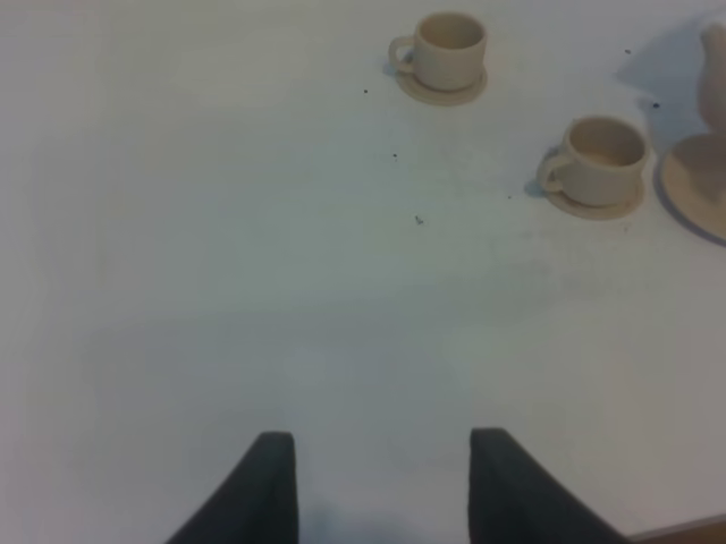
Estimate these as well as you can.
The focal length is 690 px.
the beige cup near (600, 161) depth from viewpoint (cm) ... 48.5
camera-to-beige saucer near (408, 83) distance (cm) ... 56.5
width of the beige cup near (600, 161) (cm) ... 5.3
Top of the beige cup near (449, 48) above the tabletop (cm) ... 4.5
